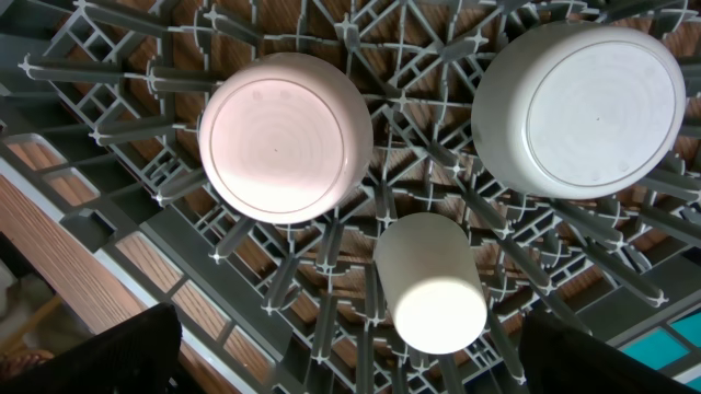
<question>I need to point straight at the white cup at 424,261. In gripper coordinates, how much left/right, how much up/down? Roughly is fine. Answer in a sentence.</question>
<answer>Move 0.05 meters to the right and 0.06 meters down.</answer>
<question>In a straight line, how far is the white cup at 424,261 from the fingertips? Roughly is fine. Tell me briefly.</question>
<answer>0.14 meters away.</answer>
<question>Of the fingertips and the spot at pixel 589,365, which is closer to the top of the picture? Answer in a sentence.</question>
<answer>The fingertips are nearer the top of the picture than the spot at pixel 589,365.</answer>
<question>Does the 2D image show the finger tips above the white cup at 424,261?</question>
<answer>No.</answer>
